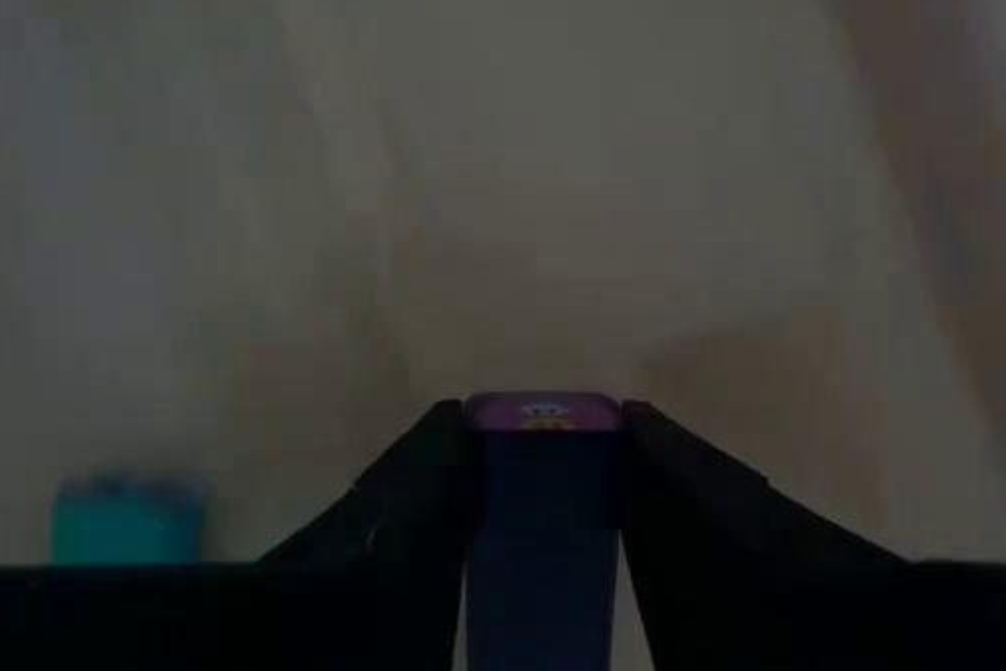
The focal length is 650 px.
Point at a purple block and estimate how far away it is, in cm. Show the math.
Pixel: (539, 478)
Opposite edges: (476, 532), (617, 532)
Span in the image = 617 - 476 = 141 px
True span ≈ 2.0 cm
Depth = focal length × true span / span in the image = 650 × 2.0 / 141 = 9.2 cm
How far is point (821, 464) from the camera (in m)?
0.143
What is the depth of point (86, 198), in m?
0.131
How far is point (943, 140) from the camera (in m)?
0.139
